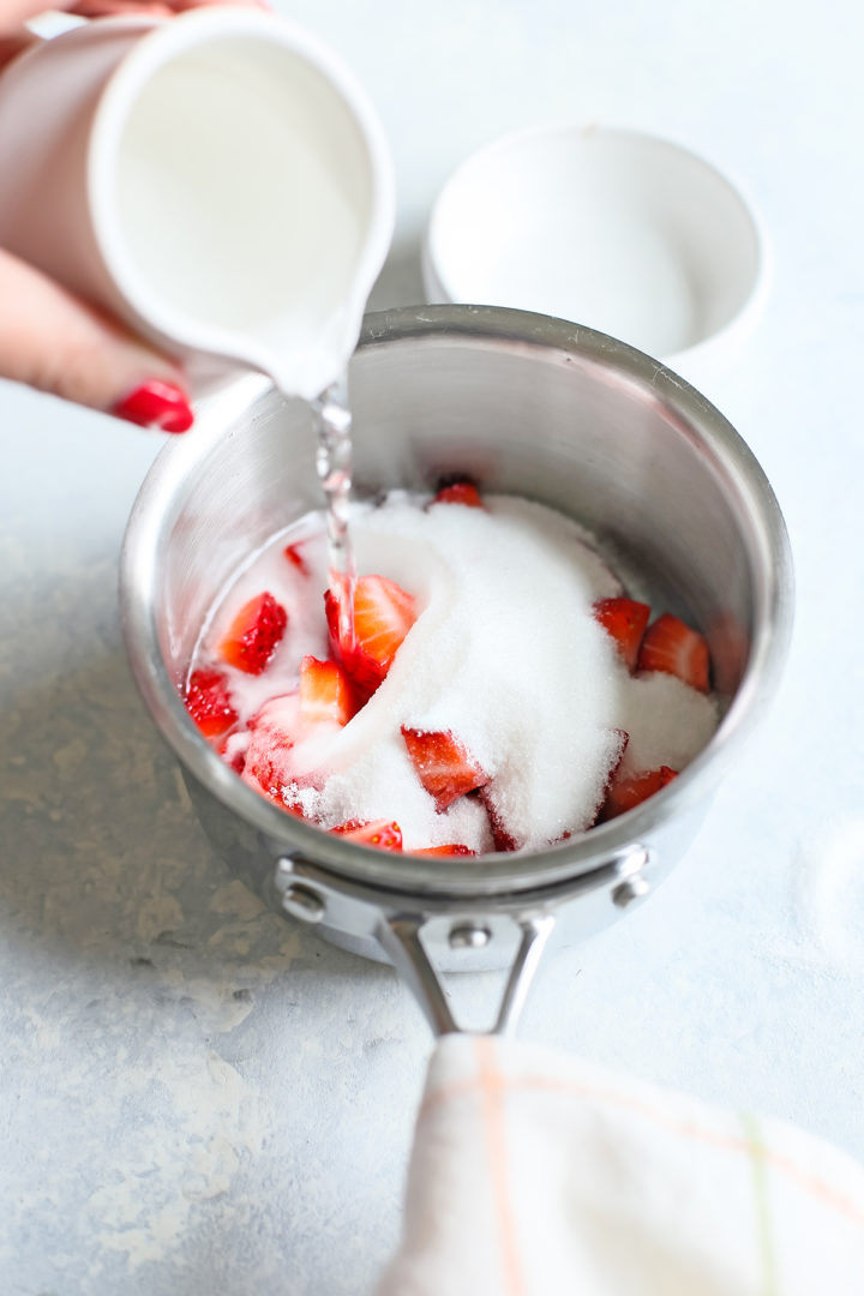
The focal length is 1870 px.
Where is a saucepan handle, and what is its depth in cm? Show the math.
Position in the image: (429, 977)
Edges: (394, 966), (533, 975)
Size in the image = √((533 - 394)² + (975 - 966)²) = 139 px
Actual size ≈ 3.1 cm
Depth = focal length × actual size / size in the image = 1870 × 3.1 / 139 = 41.7 cm
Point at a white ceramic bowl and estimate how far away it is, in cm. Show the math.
Position in the image: (603, 240)
Edges: (437, 201), (766, 279)
Size in the image = √((766 - 437)² + (279 - 201)²) = 338 px
Actual size ≈ 10.4 cm
Depth = focal length × actual size / size in the image = 1870 × 10.4 / 338 = 57.5 cm
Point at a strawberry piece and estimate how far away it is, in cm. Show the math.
Position in the image: (372, 629)
Edges: (358, 687), (384, 577)
Size in the image = √((384 - 358)² + (687 - 577)²) = 113 px
Actual size ≈ 3.0 cm
Depth = focal length × actual size / size in the image = 1870 × 3.0 / 113 = 49.6 cm
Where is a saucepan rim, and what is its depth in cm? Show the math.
Position in the image: (487, 865)
Edges: (141, 690), (783, 539)
Size in the image = √((783 - 141)² + (690 - 539)²) = 660 px
Actual size ≈ 15.1 cm
Depth = focal length × actual size / size in the image = 1870 × 15.1 / 660 = 42.8 cm
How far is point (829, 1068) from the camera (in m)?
0.479
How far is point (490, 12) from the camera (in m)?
0.641
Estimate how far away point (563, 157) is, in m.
0.578
